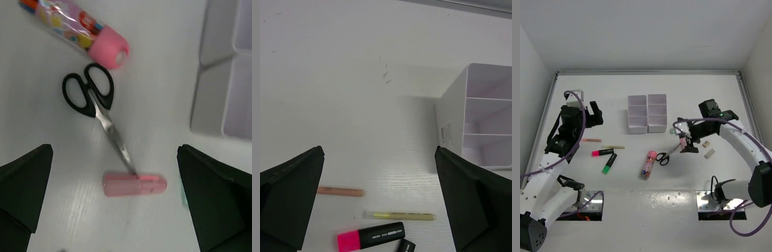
The approach-axis offset between the TCP and the pink eraser at column 135, row 183 is 4.2 centimeters.
The side-to-side move that centers the gripper on the pink eraser at column 135, row 183 is 2.6 centimeters right.
